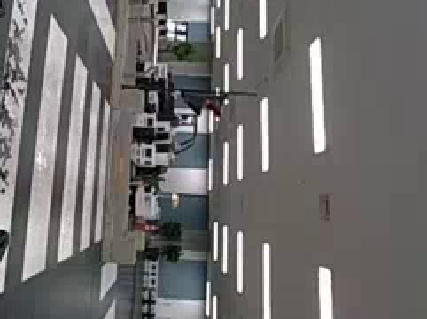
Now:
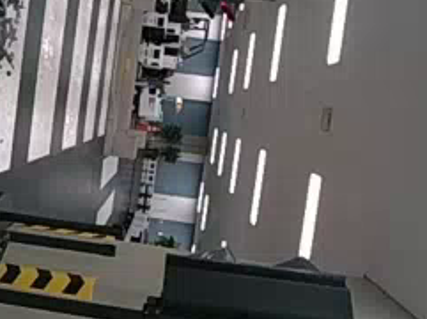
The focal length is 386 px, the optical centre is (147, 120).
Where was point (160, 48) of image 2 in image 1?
[151, 147]
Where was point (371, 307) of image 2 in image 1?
out of view
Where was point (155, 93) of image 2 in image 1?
[150, 191]
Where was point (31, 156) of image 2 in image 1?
[25, 275]
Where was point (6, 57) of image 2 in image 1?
[0, 175]
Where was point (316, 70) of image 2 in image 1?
[305, 159]
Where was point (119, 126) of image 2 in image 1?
[116, 229]
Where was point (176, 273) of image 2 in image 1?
out of view
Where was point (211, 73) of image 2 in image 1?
[204, 165]
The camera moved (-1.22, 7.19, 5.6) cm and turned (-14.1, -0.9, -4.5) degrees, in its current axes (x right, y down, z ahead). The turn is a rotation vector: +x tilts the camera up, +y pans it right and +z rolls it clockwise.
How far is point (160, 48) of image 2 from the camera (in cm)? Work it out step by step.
Match in image 1: (151, 147)
Lens distortion: small
Without the rotation = (151, 147) rotated by (14.1, 0.9, 4.5) degrees = (159, 52)
Shift in y = 52 - 48 = 4 px, too small to triangulate
Estimated depth: about 914.9 cm
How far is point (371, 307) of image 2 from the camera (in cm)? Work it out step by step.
Match in image 1: out of view, so can't triangulate
Estimated depth: about 231.8 cm
